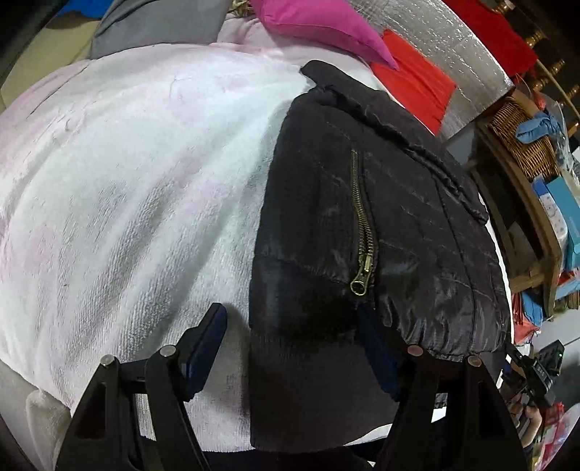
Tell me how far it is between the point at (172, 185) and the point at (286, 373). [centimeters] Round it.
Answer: 14 cm.
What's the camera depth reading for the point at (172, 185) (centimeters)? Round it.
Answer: 14 cm.
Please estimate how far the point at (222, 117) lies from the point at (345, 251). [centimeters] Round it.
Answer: 16 cm.
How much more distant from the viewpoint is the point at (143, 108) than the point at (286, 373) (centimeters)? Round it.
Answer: 4 cm.
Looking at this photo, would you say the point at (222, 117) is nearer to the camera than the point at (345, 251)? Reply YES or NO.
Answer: NO.
